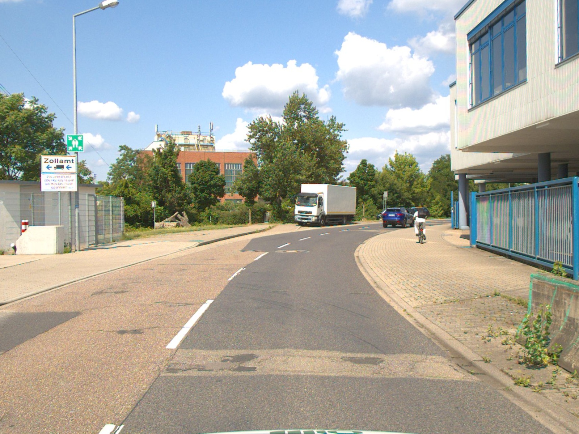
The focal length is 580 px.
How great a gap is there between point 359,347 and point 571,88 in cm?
1483

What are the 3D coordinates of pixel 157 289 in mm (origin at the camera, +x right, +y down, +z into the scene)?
(-2679, 1414, 11872)

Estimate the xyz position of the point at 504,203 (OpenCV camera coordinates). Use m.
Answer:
(6.78, -0.40, 18.47)

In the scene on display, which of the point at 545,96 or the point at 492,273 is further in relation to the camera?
the point at 545,96

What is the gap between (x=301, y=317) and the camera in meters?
8.65

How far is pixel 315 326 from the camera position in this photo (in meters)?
8.08

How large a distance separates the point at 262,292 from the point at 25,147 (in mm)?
39306

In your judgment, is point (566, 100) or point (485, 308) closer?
point (485, 308)

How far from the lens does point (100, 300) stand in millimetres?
10625

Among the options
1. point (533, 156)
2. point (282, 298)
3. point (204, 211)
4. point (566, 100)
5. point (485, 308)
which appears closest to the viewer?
point (485, 308)

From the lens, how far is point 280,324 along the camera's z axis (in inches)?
320

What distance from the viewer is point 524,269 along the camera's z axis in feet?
47.5

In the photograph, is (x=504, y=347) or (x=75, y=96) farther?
(x=75, y=96)

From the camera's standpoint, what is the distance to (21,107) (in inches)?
1816

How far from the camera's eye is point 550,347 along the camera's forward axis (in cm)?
640

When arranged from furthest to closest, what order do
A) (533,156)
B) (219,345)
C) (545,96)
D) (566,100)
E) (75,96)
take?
(533,156)
(75,96)
(545,96)
(566,100)
(219,345)

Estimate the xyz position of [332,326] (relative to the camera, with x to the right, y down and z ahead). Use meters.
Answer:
(0.58, 1.44, 8.04)

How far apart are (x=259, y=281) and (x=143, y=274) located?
3453mm

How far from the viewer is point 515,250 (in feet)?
57.4

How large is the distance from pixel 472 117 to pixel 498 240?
9175 millimetres

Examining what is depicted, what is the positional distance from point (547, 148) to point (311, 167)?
2741 cm

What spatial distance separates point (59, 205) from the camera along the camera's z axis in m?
25.7

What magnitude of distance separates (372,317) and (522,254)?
29.8 ft
